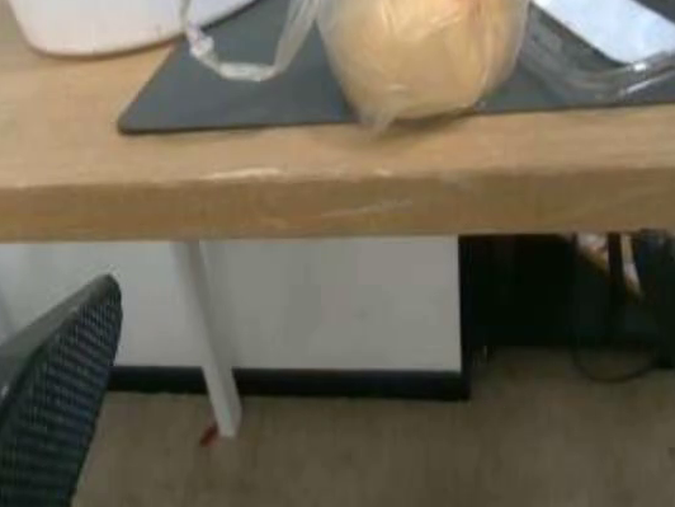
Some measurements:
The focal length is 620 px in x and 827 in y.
Which sits closer to the camera, the surface at (571, 29) or the surface at (107, 445), in this frame?
(A) the surface at (571, 29)
(B) the surface at (107, 445)
(A) the surface at (571, 29)
How far would I have to move to get from the surface at (359, 216) to the surface at (107, 445) in a straight line?
(A) 212 cm
(B) 104 cm
(C) 431 cm
(B) 104 cm
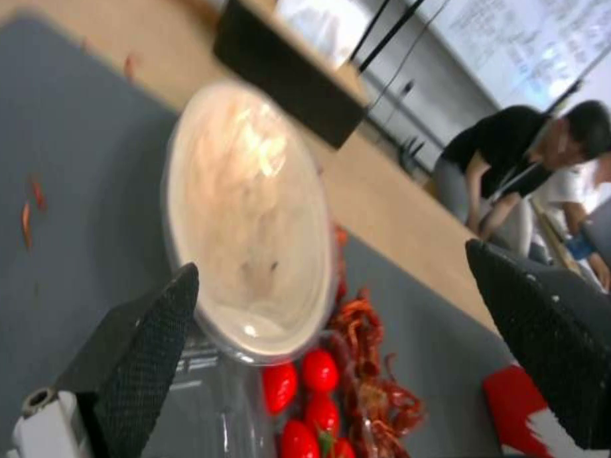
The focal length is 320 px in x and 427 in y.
Which sits closer to the camera, the tan bowl seen at (251, 217) or the surface at (169, 18), in this frame?
(A) the surface at (169, 18)
(B) the tan bowl seen at (251, 217)
(B) the tan bowl seen at (251, 217)
How far would I have to move to get from the grey mat seen at (64, 191) to the surface at (491, 98) in a straight line?
(A) 64 cm
(B) 634 cm
(C) 296 cm
(D) 138 cm
(C) 296 cm
